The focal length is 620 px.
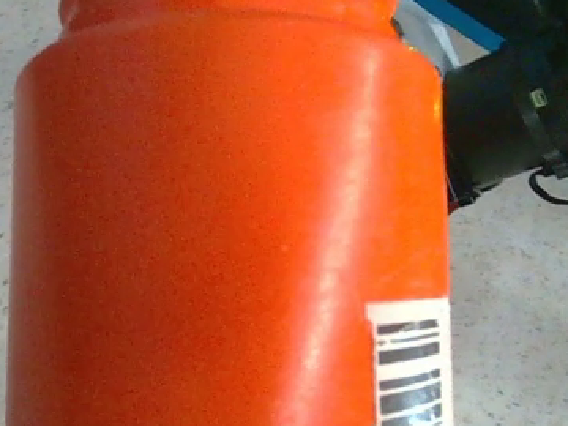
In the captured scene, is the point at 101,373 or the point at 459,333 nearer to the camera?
the point at 101,373

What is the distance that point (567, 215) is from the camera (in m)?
0.490

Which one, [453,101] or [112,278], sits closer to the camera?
[112,278]

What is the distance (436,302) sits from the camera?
62 mm

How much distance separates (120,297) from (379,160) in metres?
0.027

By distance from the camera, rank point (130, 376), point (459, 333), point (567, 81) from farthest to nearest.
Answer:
point (459, 333) > point (567, 81) > point (130, 376)

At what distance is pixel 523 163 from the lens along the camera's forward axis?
279 mm

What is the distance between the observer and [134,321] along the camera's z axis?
5.2 centimetres

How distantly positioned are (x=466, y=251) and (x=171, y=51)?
38.9cm

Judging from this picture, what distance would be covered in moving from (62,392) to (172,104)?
28mm

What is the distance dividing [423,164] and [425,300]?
0.014m

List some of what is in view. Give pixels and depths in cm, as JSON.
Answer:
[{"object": "bottle", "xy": [220, 300], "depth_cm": 5.2}]

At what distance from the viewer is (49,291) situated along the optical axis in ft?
0.183

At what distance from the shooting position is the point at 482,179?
288mm

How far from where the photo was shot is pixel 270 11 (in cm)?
5.8

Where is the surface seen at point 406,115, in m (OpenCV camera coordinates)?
(0.012, -0.009, 0.062)

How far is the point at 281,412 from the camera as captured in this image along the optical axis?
52mm

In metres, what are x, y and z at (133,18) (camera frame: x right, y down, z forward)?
(-0.014, -0.018, 0.057)
